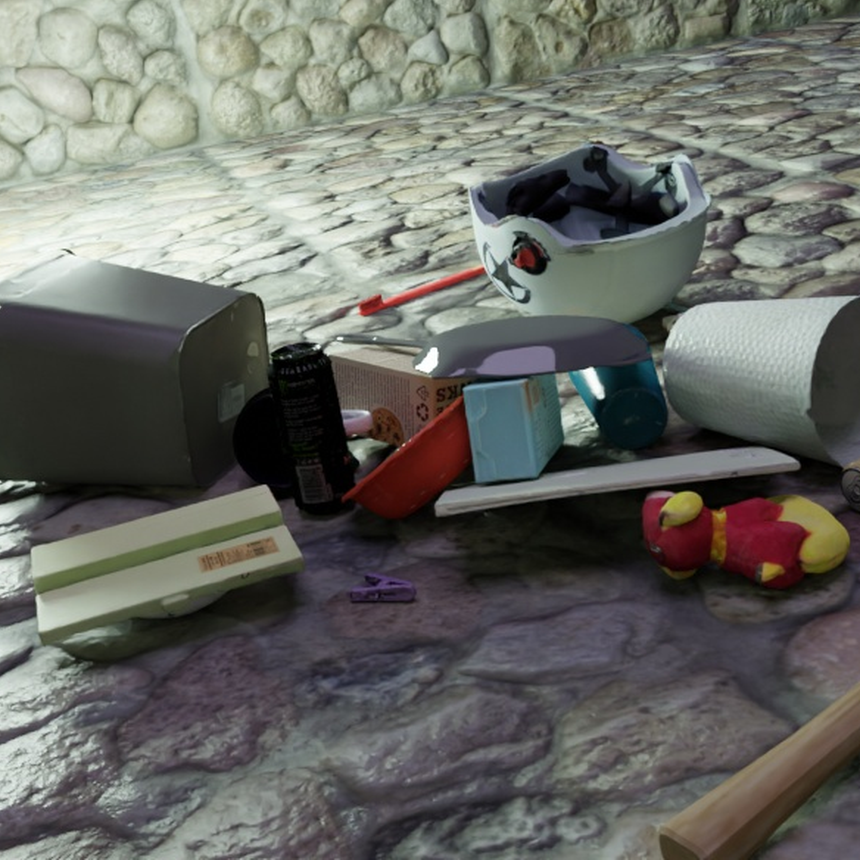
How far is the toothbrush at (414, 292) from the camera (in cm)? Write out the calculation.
Edge pixels: (356, 310), (484, 269)
Physical size across the line of sight ~ 16.4 cm
Size in pixels = sqrt((484 - 356)**2 + (310 - 269)**2) = 134 px
Focal length ~ 1350 px
Depth = focal length * physical size / size in pixels = 1350 * 16.4 / 134 = 165.2 cm
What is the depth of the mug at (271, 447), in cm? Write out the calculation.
Edge pixels: (257, 483), (359, 410)
Physical size across the line of sight ~ 11.0 cm
Size in pixels = sqrt((359 - 257)**2 + (483 - 410)**2) = 125 px
Depth = focal length * physical size / size in pixels = 1350 * 11.0 / 125 = 118.8 cm
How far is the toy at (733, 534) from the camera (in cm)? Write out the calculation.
Edge pixels: (643, 536), (850, 543)
Physical size across the line of sight ~ 13.9 cm
Size in pixels = sqrt((850 - 643)**2 + (543 - 536)**2) = 207 px
Depth = focal length * physical size / size in pixels = 1350 * 13.9 / 207 = 90.7 cm
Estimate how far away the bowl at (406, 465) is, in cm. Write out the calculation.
Edge pixels: (345, 499), (463, 398)
Physical size across the line of sight ~ 12.3 cm
Size in pixels = sqrt((463 - 345)**2 + (499 - 398)**2) = 155 px
Depth = focal length * physical size / size in pixels = 1350 * 12.3 / 155 = 107.1 cm
